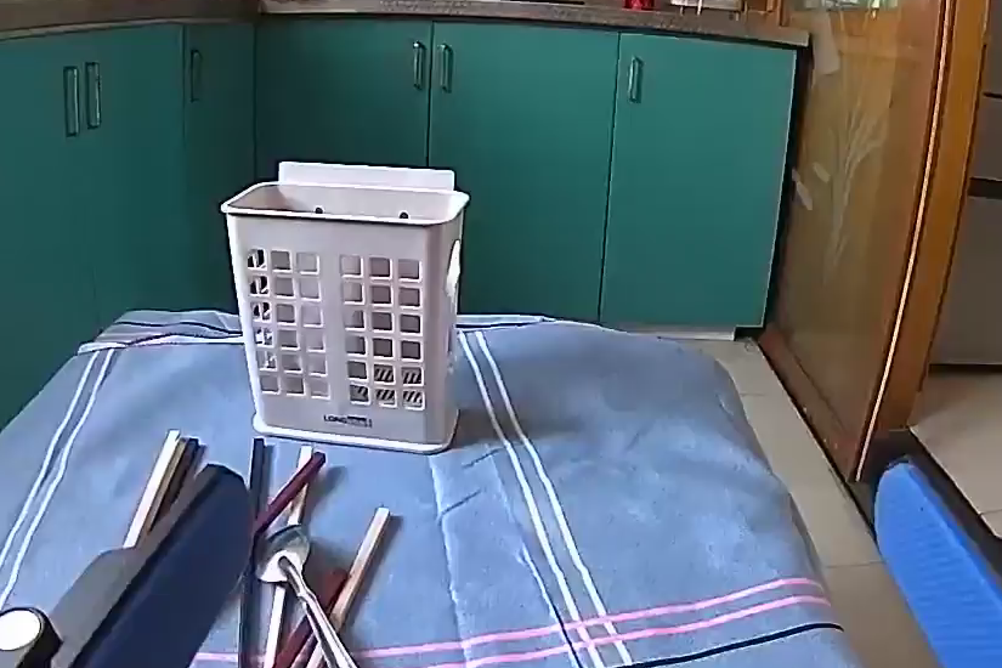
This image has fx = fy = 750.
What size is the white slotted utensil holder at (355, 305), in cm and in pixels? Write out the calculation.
Actual size ≈ 18.7 cm
Edges: (334, 444), (347, 166)
Size in the image = √((347 - 334)² + (444 - 166)²) = 278 px
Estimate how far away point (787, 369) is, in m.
1.69
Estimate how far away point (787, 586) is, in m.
0.36
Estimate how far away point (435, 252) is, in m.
0.43
